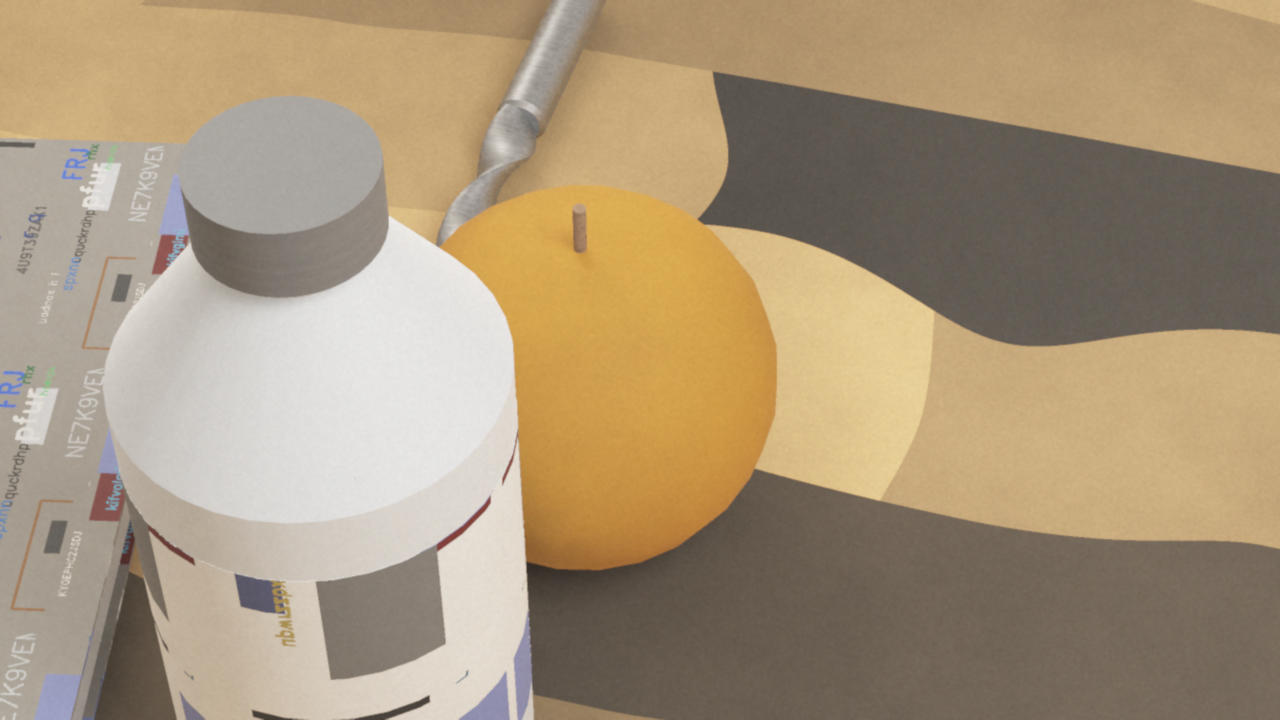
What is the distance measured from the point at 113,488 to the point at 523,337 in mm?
97

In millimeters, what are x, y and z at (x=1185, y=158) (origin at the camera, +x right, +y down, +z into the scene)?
(126, -46, 585)

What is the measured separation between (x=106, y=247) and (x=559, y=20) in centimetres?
12.4

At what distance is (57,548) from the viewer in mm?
489

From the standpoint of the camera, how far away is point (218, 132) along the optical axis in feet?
1.241

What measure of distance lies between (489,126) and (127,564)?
0.139 m

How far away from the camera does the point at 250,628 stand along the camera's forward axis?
40.5 cm

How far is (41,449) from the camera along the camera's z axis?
0.506 metres

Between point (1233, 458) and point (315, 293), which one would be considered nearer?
point (315, 293)

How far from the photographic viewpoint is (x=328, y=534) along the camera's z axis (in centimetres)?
38.6

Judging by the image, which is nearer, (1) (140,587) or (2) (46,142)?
(1) (140,587)

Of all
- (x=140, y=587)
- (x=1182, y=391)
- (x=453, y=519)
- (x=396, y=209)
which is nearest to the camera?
(x=453, y=519)

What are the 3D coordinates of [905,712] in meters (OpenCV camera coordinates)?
(0.050, 0.067, 0.480)

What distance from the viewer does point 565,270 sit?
1.518 feet

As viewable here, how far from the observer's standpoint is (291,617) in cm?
40.0

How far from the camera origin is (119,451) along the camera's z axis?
0.397 metres

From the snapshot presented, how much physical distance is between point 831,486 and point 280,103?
176 mm
